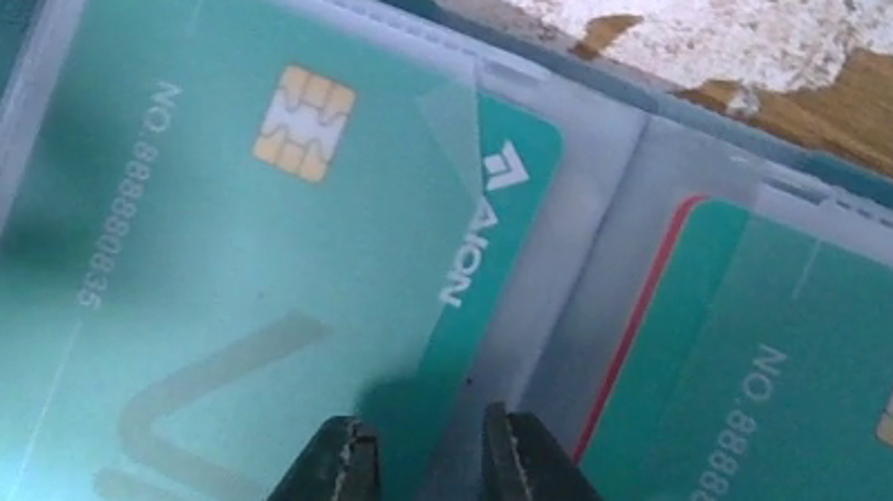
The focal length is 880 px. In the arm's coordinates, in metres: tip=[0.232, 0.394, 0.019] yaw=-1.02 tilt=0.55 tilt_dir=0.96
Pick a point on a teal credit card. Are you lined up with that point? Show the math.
Teal credit card: pixel (249, 249)
Where the gripper would land: (433, 465)
Gap right in the image: about -0.018 m
Gap up in the image: about 0.024 m
Image right, in the arm's axes = (cos(yaw), sin(yaw)) = (cos(-1.02), sin(-1.02)) = (0.523, -0.852)
Image up, in the arm's axes = (-sin(yaw), cos(yaw)) = (0.852, 0.523)
Move = gap right * image right + gap up * image up = -0.018 * (0.523, -0.852) + 0.024 * (0.852, 0.523) = (0.011, 0.028) m
Goal = tip + move = (0.232, 0.394) + (0.011, 0.028) = (0.243, 0.422) m
Distance to move = sqrt(0.011^2 + 0.028^2) = 0.030 m
Lined up (within 0.02 m)? 0.030 >= 0.02, so no
